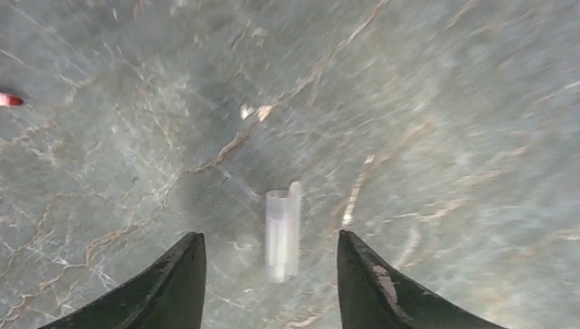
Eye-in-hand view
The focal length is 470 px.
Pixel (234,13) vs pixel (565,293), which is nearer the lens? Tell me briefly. Should be pixel (234,13).
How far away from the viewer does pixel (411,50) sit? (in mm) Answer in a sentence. It's about 192 mm away.
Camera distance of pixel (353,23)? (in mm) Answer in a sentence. It's about 187 mm away.
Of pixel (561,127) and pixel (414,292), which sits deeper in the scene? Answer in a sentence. Pixel (561,127) is further away.
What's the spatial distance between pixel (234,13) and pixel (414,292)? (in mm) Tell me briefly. Straight line: 129 mm.
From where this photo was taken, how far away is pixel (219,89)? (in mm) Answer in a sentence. Its depth is about 189 mm.
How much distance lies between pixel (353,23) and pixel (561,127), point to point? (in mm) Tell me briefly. Looks like 103 mm.
